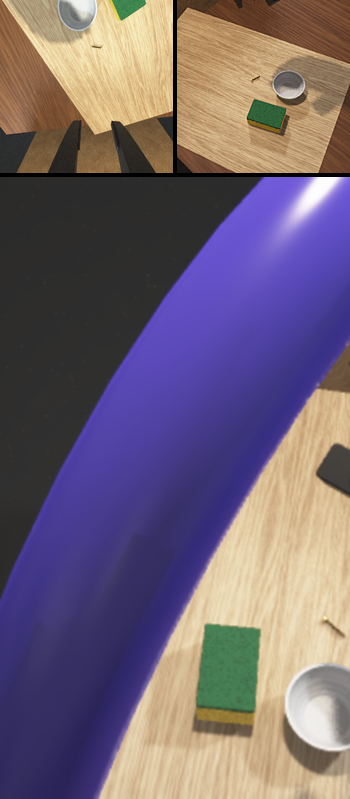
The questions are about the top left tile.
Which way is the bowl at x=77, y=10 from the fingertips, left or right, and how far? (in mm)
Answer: It's 35 millimetres left.
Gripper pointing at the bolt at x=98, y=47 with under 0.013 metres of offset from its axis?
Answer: no
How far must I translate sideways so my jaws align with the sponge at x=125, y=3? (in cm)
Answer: Close to 7.1 centimetres right.
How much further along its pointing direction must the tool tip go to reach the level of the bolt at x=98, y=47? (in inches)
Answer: Still 10.2 inches.
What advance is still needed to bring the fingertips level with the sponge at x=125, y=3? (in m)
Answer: 0.224 metres ahead.
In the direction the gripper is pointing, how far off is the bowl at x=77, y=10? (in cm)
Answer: It's 26.0 centimetres.
